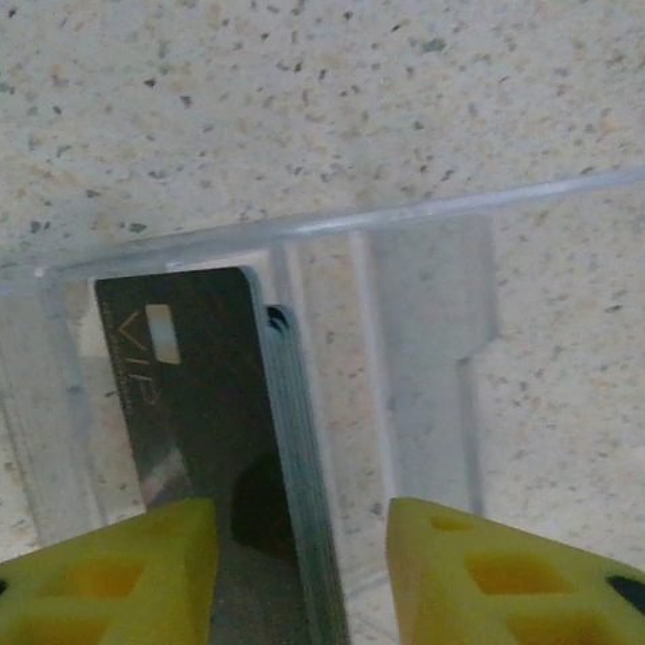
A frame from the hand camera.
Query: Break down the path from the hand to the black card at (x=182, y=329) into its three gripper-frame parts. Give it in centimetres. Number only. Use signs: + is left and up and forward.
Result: [+1.9, +3.4, +0.8]
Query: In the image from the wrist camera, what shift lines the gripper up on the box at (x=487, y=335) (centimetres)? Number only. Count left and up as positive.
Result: [-5.7, +0.0]
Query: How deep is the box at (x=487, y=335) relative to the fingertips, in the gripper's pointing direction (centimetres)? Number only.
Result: 7.3
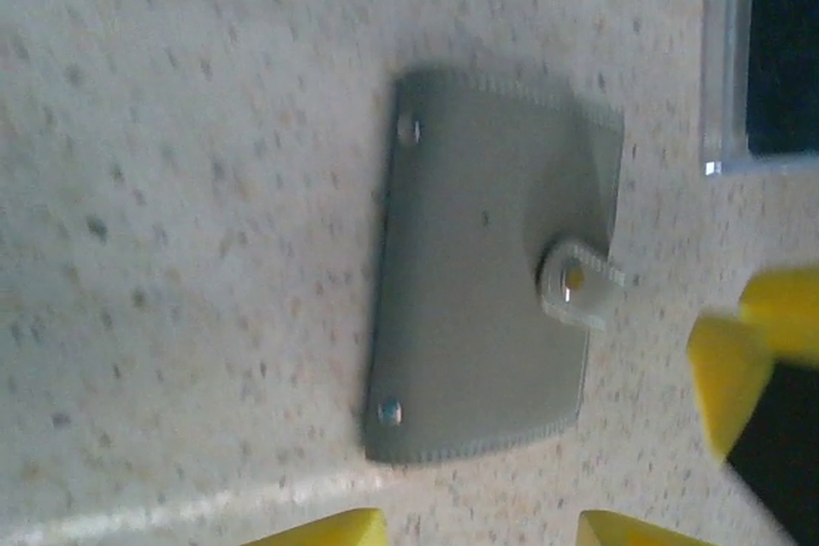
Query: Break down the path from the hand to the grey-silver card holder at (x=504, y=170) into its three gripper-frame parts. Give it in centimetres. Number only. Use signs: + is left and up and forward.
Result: [-0.6, +3.9, +9.1]
